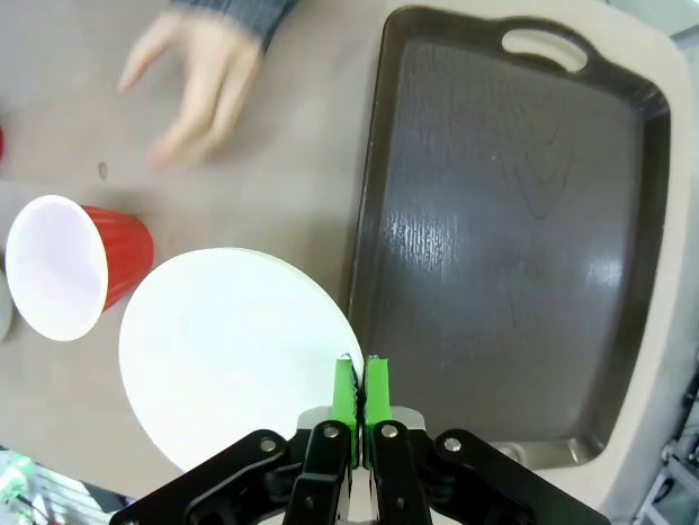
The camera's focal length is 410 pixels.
The z-distance from the camera to the surface at [352, 272] is 31.7 centimeters.
Of the small round white bowl near [233, 354] and the surface at [251, 192], the one farther from the camera is the surface at [251, 192].
The surface at [463, 408] has a depth from the camera of 35.0 centimeters.
Of the surface at [182, 266] and the surface at [446, 141], the one with the larger depth is the surface at [446, 141].
The camera's distance to the surface at [627, 283] comes out to 33.5 centimeters.
Between the surface at [619, 283] and the surface at [463, 408], the distance is 19.5 centimeters.
Relative to the camera, the surface at [619, 283] sits at a depth of 33.6 centimeters.
The direct distance between the surface at [352, 272] and the small round white bowl near [233, 354] works out to 16.4 centimeters.
